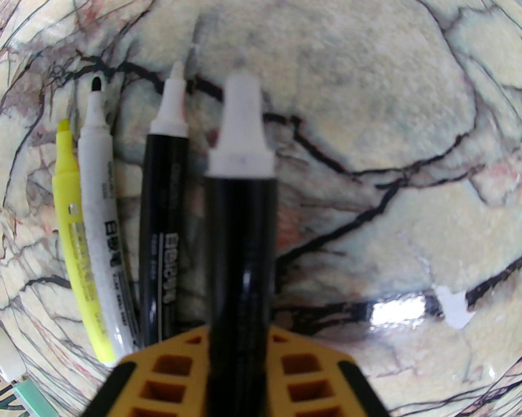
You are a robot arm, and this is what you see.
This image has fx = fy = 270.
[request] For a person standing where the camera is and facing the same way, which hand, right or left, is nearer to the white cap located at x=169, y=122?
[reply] left
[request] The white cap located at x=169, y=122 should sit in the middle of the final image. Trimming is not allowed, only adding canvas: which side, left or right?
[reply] left
